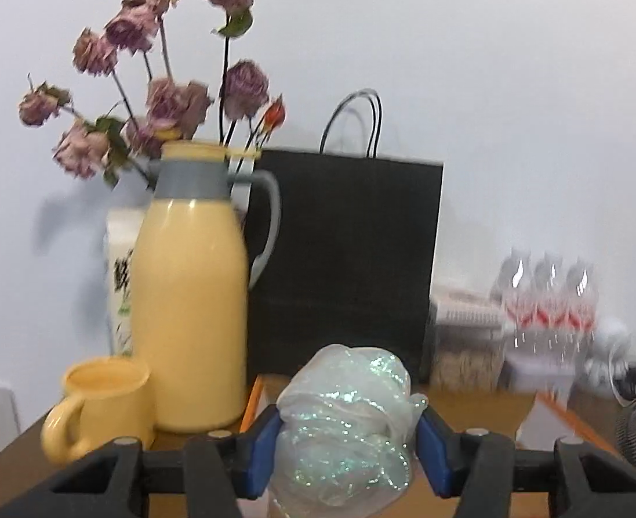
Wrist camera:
**Question:** How far does the camera sit from the black paper bag @ <347, 257>, in inches? Roughly is fine. Just the number.
**Answer:** 23

**Question:** How far does the camera sit from the yellow mug @ <104, 402>, in inches? Roughly is fine. Just the number.
**Answer:** 14

**Question:** How far does the camera sit from pixel <145, 92>, in inches? Roughly is fine. Just the number.
**Answer:** 26

**Question:** How far does the camera sit from pixel <313, 20>, in inches? Roughly is fine. Just the number.
**Answer:** 25

**Question:** How far does the camera sit from pixel <159, 204>, in inches? Roughly is fine. Just the number.
**Answer:** 18

**Question:** How far does the camera sit from pixel <319, 269>, in inches? Roughly is fine. Just the number.
**Answer:** 23

**Question:** How far into the scene is pixel <475, 273>, counting from the camera, in inches? Roughly is fine. Just the number.
**Answer:** 27

